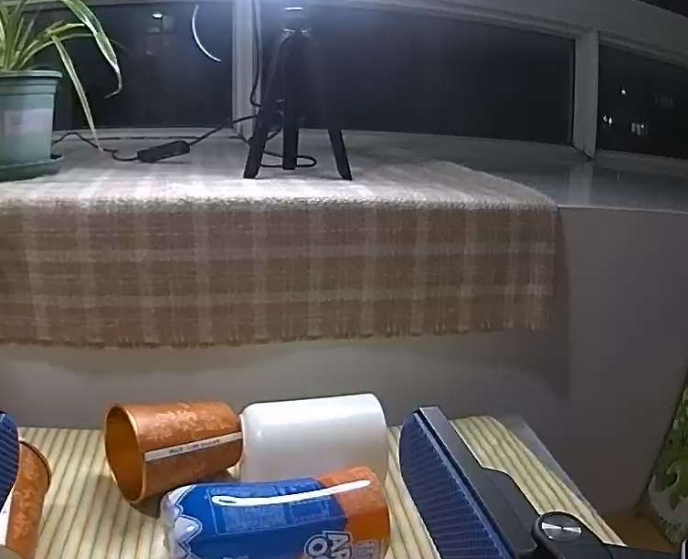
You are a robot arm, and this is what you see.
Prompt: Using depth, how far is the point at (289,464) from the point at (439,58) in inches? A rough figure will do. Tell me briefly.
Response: Going straight from the point at (289,464) to the point at (439,58) covers 45 inches.

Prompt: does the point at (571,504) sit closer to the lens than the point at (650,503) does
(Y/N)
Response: Y

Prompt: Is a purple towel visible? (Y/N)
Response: N

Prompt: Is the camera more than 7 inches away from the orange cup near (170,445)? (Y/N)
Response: Y

